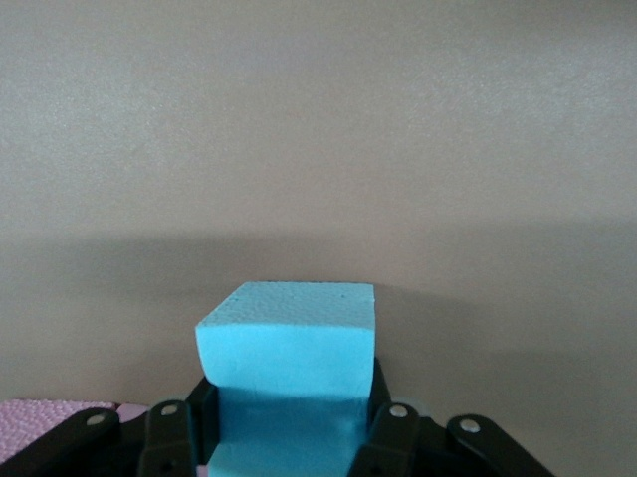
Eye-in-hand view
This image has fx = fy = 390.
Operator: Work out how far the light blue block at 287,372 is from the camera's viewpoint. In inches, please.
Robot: It's about 4.9 inches away.
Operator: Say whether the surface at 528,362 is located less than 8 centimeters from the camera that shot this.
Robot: no
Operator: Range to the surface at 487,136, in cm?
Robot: 16.3 centimeters or so.
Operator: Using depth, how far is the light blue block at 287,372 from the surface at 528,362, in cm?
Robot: 12.1 centimeters or so.
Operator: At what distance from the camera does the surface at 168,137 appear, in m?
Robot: Around 0.174 meters.
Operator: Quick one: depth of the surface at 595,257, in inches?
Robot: Around 6.6 inches.
